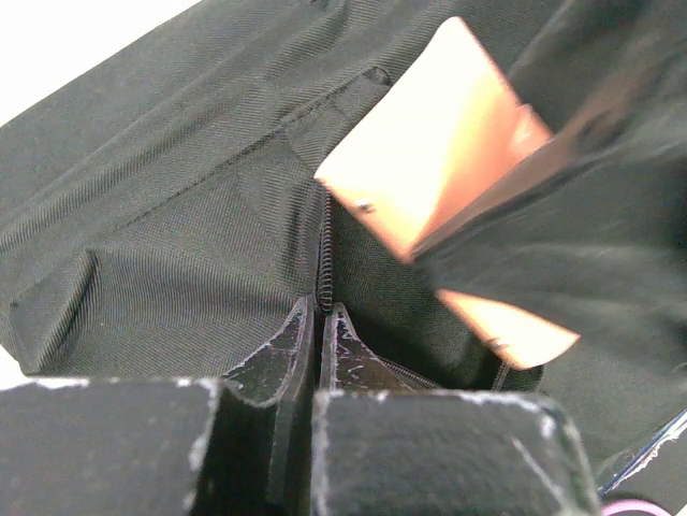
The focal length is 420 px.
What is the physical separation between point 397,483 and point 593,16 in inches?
6.02

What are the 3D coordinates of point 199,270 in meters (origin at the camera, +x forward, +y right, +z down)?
(0.174, -0.059, 0.004)

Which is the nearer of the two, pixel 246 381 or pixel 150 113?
pixel 246 381

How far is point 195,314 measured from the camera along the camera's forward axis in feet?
0.582

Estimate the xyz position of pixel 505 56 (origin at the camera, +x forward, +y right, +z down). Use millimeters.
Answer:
(191, 75, -94)

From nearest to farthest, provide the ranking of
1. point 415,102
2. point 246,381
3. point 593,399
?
point 246,381 → point 415,102 → point 593,399

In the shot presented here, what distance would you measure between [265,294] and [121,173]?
80mm

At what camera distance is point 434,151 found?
0.139m

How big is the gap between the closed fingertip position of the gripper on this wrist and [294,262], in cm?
3.4

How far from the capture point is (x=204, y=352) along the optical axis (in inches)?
6.99

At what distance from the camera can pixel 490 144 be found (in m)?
0.143

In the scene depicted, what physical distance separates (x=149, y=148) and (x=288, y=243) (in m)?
0.071

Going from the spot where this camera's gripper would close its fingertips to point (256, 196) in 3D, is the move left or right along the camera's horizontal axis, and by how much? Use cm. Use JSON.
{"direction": "left", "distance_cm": 3.0}

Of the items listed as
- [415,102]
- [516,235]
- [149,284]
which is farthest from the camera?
[149,284]

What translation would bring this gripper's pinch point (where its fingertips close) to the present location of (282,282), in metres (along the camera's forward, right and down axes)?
(0.026, -0.019, -0.009)

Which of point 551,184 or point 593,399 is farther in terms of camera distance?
point 593,399

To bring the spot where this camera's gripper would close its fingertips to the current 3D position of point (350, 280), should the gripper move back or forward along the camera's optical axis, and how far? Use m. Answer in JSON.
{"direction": "forward", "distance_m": 0.041}

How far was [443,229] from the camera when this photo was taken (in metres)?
0.125

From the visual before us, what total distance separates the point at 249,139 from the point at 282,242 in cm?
4.6

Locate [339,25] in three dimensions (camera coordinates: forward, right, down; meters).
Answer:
(0.178, -0.001, -0.101)

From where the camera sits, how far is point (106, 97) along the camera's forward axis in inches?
7.31

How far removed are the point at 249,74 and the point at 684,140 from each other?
0.503 ft

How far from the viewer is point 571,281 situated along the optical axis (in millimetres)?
113

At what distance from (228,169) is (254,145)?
0.015 meters

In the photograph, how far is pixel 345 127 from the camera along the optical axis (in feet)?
0.569

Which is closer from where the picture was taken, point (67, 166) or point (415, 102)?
point (415, 102)

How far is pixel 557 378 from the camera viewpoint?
0.785 feet
